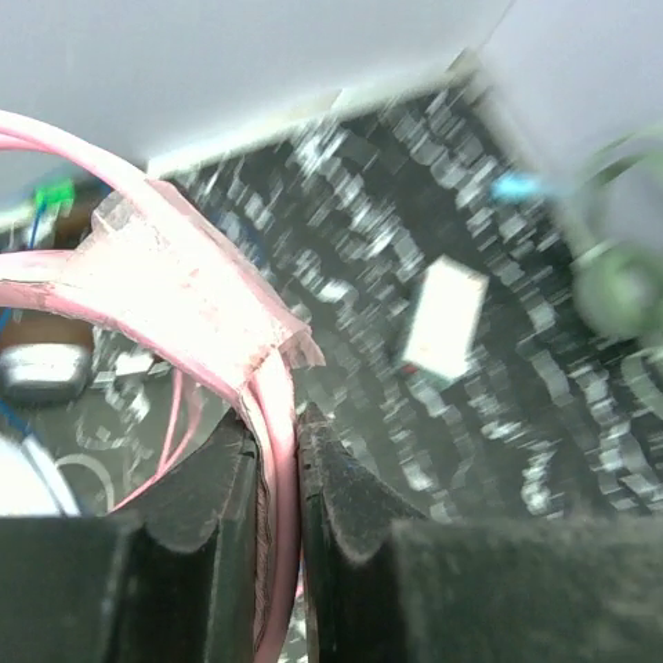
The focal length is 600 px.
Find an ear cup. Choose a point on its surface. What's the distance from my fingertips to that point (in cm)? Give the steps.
Where the fingertips would meet: at (278, 408), depth ~ 14.9 cm
Ear cup: at (622, 276), depth ~ 63.6 cm
Forward = object depth - fingertip depth = 63.6 - 14.9 = 48.7 cm
Right of the fingertips ~ 36.1 cm
Down from the fingertips ~ -8.2 cm
Straight-line distance = sqrt(forward**2 + right**2 + down**2) = sqrt(48.7**2 + 36.1**2 + (-8.2)**2) = 61.2 cm
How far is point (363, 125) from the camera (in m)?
0.67
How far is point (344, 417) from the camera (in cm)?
53.6
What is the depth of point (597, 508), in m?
0.58
